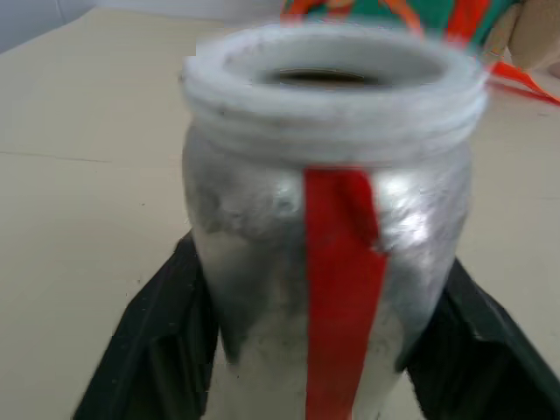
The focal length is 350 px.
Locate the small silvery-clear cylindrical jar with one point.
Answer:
(328,237)

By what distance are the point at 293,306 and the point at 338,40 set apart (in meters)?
0.048

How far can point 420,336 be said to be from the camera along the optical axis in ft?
0.211

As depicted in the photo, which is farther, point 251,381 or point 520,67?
point 520,67

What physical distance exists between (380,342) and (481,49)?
0.386 metres

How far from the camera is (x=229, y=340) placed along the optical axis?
6.9 centimetres

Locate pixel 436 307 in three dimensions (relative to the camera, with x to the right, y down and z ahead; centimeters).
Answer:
(2.9, 1.8, 6.3)

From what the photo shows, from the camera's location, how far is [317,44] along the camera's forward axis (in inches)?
2.48

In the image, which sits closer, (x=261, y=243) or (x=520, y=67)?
(x=261, y=243)

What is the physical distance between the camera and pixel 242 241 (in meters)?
0.055

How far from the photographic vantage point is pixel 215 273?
6.1 cm

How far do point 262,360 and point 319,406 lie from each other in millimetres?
16

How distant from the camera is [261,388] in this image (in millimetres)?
69

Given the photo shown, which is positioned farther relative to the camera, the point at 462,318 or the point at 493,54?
the point at 493,54

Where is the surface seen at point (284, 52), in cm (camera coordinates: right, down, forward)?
(0.1, -2.9, 6.3)

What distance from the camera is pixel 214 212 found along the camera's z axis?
5.6 cm

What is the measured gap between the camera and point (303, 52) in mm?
63
